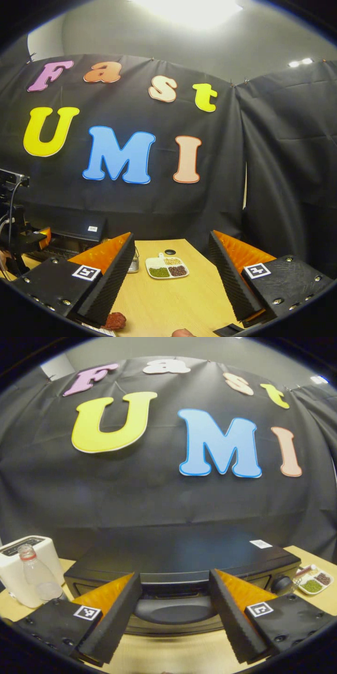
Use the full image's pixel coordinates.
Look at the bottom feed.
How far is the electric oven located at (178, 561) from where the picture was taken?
0.198 m
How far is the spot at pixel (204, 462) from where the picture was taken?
0.503 m
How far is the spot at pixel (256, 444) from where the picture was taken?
0.523 m
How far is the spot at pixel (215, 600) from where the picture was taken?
0.104 m
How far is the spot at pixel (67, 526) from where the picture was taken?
0.467 m
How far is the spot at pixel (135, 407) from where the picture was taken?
0.457 m
